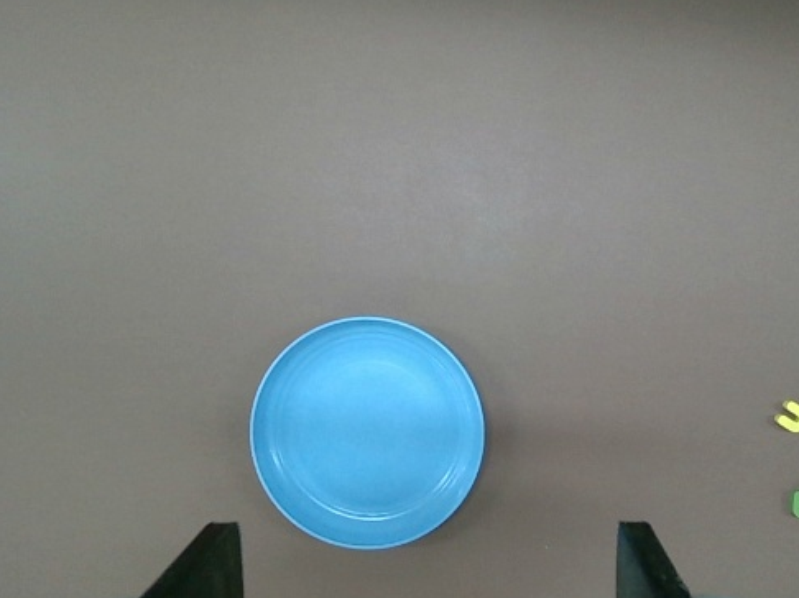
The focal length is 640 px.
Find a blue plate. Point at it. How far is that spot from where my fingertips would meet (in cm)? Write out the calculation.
Where the fingertips would meet: at (432, 535), depth ≈ 16.4 cm
Blue plate: at (365, 414), depth ≈ 55.6 cm
Forward = object depth − fingertip depth = 55.6 − 16.4 = 39.2 cm
Right of the fingertips ≈ -8.2 cm
Down from the fingertips ≈ 4.2 cm
Distance = √(forward² + right² + down²) = √(39.2² + (-8.2)² + 4.2²) = 40.3 cm
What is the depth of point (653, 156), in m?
0.558
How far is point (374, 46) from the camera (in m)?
0.555
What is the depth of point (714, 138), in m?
0.558
